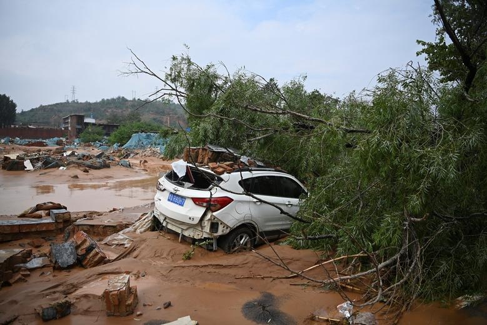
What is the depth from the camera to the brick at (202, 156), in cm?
698.8
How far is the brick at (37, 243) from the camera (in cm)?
647.3
